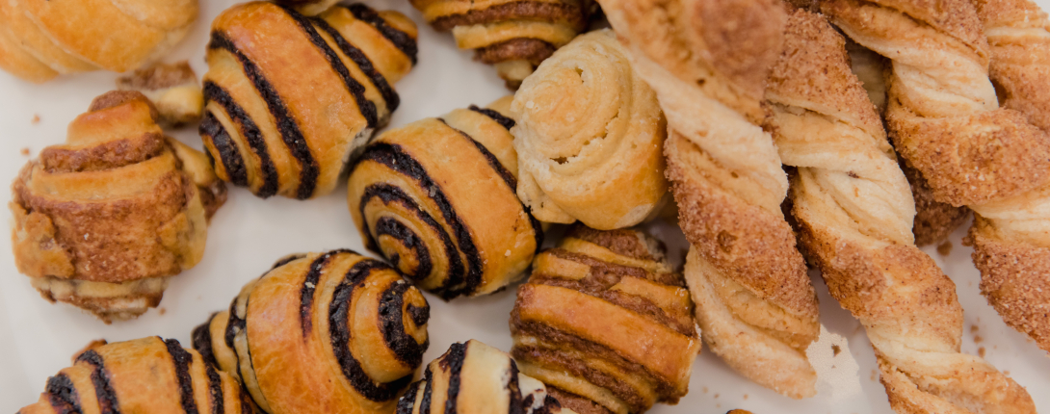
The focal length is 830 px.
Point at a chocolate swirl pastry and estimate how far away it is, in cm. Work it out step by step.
Location: (113, 211)
Edge pixels: (60, 299), (154, 111)
Apparent size = √((154 − 60)² + (299 − 111)²) = 210 px
True size ≈ 5.2 cm
Depth = focal length × true size ÷ apparent size = 830 × 5.2 ÷ 210 = 20.6 cm
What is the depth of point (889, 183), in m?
0.20
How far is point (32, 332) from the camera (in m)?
0.22
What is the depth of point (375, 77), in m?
0.22
